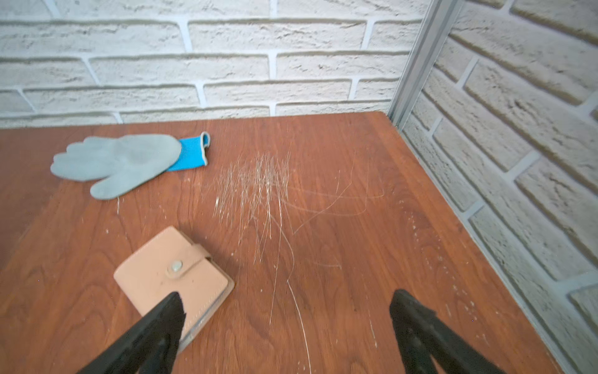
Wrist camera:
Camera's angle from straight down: 39°
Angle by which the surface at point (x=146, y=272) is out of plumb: 87°
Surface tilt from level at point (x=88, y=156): 6°
